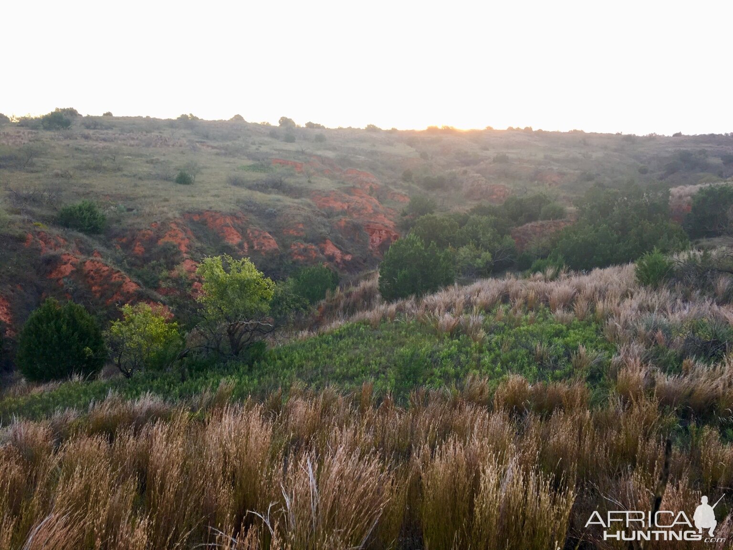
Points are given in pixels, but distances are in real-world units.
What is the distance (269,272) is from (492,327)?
14038 mm

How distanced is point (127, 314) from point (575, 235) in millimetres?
17592

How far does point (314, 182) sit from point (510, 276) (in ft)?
69.0

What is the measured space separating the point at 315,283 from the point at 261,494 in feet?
46.8

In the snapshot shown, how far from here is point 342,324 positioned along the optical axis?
10109 millimetres

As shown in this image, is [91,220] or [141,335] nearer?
[141,335]

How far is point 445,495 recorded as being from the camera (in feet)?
6.81

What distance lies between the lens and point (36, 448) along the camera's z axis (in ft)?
9.81

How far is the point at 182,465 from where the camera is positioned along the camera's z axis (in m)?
2.50

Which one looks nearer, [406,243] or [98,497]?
[98,497]

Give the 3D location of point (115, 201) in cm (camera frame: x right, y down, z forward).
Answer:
(-1381, -405, 2134)

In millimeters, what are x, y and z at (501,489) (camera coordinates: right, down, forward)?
(693, 1096, 1988)

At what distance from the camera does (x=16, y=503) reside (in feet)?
6.93

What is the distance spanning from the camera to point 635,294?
26.4ft

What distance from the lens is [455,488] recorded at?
2.17m

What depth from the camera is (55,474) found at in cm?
255

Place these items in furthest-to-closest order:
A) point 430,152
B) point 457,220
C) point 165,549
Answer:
1. point 430,152
2. point 457,220
3. point 165,549

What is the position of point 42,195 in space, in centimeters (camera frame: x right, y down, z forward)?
(-1616, -397, 1938)

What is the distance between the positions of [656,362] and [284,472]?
4984 millimetres

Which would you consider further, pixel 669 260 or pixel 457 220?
pixel 457 220

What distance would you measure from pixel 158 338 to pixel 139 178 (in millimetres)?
22478

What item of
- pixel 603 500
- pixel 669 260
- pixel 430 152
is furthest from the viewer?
pixel 430 152

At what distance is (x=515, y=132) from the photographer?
68.4 metres
